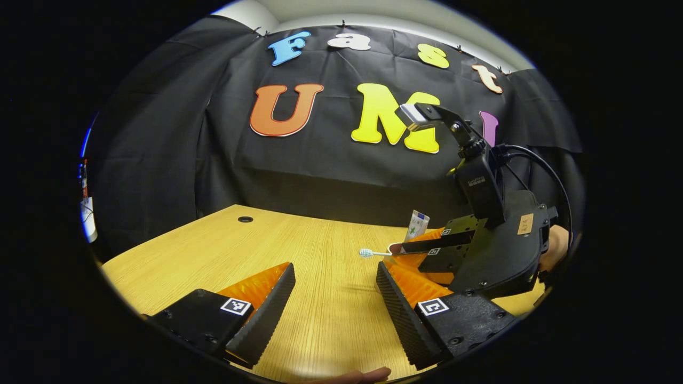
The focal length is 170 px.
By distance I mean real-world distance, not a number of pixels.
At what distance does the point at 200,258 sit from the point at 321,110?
64.1 centimetres

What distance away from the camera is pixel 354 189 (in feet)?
2.013

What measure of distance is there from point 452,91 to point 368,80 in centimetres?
41.1

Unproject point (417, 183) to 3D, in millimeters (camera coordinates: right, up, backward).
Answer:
(296, 57, -599)

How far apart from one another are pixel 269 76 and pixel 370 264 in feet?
2.907

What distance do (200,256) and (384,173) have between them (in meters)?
0.613

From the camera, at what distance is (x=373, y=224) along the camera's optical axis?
65.1cm

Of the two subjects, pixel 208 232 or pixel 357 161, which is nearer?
pixel 208 232

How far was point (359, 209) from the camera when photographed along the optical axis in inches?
25.01

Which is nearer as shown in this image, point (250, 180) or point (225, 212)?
point (225, 212)

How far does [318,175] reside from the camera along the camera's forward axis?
23.64 inches

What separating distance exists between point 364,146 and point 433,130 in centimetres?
29.6

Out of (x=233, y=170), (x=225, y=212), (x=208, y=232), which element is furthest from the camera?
(x=233, y=170)

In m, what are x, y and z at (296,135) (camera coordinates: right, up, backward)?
(-0.158, 0.255, -0.575)

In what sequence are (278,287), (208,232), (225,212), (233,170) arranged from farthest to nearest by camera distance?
(233,170), (225,212), (208,232), (278,287)

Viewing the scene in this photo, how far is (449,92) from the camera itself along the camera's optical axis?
0.518 metres

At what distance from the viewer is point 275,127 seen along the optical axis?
22.26 inches

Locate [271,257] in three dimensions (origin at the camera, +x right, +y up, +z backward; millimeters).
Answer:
(-139, -141, -309)

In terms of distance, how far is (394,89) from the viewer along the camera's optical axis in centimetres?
54.0

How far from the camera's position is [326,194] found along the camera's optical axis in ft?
2.030

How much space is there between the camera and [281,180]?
1.973 feet

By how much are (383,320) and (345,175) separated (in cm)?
51.4
